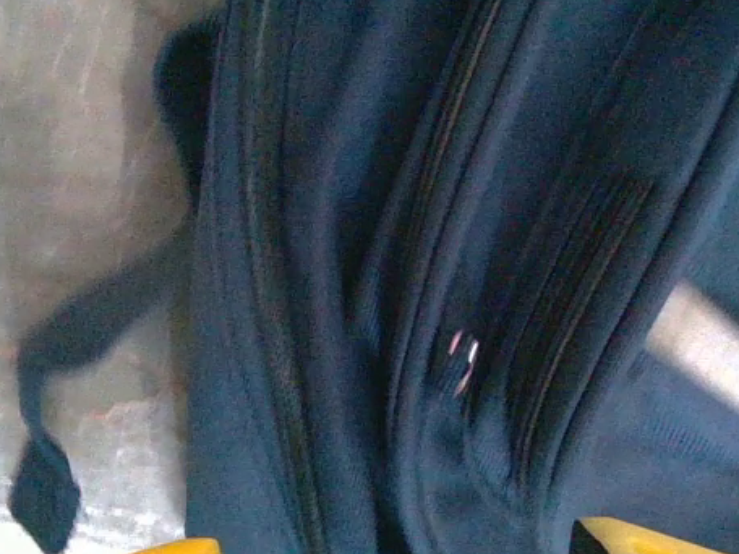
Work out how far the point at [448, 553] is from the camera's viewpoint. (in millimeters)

The camera is separated from the point at [448, 553] by 139 millimetres.

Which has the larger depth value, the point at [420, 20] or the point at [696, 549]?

Comparing the point at [696, 549] and the point at [420, 20], the more distant object is the point at [420, 20].

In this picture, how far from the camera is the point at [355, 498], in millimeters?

The camera sees the point at [355, 498] at a depth of 133 millimetres.

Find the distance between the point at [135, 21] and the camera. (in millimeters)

Looking through the camera, the point at [135, 21] is about 146 millimetres away.

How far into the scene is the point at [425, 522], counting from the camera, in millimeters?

The point at [425, 522] appears at a camera distance of 135 millimetres.

